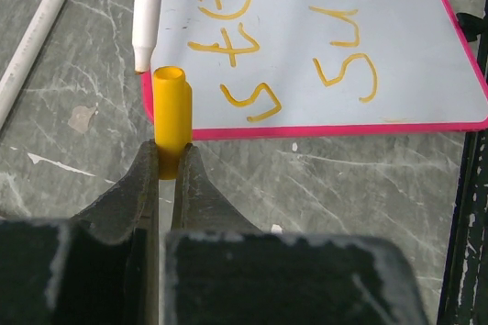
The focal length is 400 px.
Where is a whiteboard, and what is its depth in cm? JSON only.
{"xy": [310, 35], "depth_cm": 29.0}
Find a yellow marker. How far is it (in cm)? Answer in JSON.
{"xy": [171, 93], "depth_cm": 12.9}
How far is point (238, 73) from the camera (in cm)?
25.9
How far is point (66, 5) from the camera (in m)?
0.544
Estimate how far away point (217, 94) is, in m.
0.249
